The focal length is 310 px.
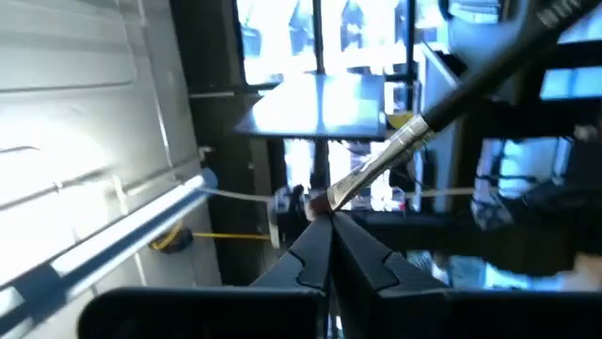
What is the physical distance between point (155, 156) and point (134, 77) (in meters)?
0.889

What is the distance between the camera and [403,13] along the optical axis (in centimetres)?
312.4

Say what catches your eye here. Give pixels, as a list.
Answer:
- makeup brush (413,132)
- handle (489,78)

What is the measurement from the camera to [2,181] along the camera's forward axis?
211.5 cm

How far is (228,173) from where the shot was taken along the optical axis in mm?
4595

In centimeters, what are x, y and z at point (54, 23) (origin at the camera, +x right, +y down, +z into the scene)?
(-205.8, -123.4, 248.9)

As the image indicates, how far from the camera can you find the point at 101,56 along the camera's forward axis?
2.888m

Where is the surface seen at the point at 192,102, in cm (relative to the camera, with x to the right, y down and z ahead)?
(-158.4, -100.4, 431.6)

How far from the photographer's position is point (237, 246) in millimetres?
4472

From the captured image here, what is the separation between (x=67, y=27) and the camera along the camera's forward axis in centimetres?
259.0

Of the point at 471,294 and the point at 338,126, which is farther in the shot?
the point at 338,126

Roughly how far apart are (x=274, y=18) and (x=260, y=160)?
6.035 feet

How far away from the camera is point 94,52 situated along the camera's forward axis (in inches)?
111.17

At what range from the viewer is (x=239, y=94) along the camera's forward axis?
4175 millimetres

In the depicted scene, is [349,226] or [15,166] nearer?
[349,226]

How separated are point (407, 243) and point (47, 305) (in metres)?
1.525

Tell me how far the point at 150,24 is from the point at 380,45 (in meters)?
2.660

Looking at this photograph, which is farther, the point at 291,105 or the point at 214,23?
the point at 214,23
